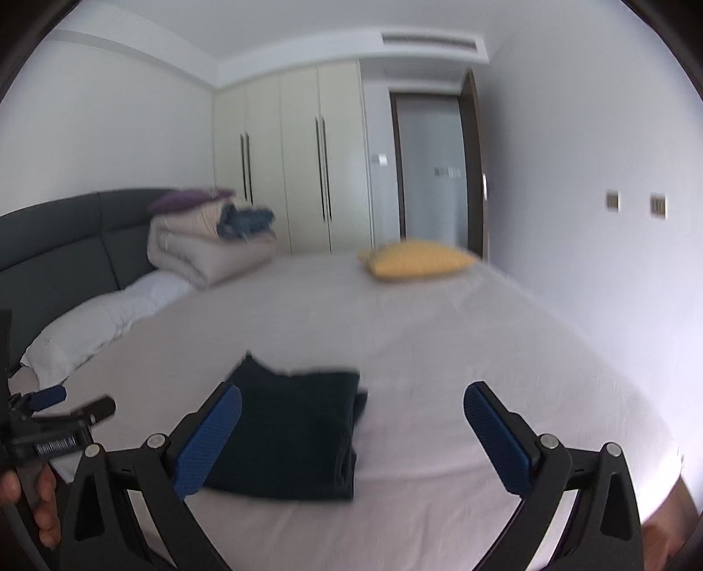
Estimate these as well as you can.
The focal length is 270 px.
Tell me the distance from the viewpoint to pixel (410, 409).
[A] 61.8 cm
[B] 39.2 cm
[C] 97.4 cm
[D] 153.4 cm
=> B
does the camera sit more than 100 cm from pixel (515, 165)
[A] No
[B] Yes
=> B
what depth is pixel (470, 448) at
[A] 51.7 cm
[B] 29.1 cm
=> B
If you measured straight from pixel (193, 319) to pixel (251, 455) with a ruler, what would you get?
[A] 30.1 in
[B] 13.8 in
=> A
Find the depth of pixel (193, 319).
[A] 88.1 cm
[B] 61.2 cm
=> A
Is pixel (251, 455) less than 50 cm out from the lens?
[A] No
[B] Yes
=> B
